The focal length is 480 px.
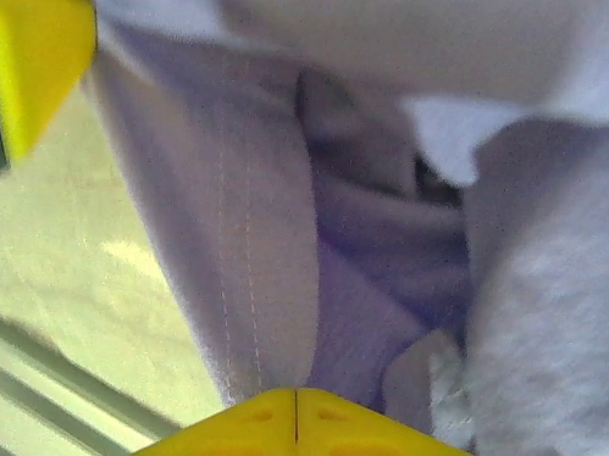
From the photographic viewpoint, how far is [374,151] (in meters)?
0.133

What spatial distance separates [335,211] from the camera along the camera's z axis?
0.456ft

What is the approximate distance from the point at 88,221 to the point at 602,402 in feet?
0.545

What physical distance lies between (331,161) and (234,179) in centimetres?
3.2

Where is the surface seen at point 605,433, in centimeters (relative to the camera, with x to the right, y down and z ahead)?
(7.0, 4.8, 11.3)

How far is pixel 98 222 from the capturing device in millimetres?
172

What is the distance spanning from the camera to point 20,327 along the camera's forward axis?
182 millimetres

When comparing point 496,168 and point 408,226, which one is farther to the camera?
point 408,226

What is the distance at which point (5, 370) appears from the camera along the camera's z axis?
0.184 m

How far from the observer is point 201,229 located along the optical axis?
0.117 metres

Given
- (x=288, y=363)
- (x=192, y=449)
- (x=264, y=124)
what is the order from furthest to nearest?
(x=264, y=124), (x=288, y=363), (x=192, y=449)

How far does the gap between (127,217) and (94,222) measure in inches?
0.55

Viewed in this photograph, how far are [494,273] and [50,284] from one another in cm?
15.6

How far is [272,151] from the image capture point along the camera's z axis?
123 millimetres

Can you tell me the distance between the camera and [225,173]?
0.119 metres

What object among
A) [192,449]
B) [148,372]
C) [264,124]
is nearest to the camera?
[192,449]

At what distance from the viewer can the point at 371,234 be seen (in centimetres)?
13.8

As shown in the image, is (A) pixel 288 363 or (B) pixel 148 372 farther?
(B) pixel 148 372

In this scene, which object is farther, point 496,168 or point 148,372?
point 148,372

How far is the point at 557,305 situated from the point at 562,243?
1.4cm

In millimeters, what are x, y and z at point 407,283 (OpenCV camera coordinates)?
(29, 16, 135)

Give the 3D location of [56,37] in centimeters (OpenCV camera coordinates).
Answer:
(-5.3, -4.1, 10.1)

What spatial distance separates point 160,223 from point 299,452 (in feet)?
0.242
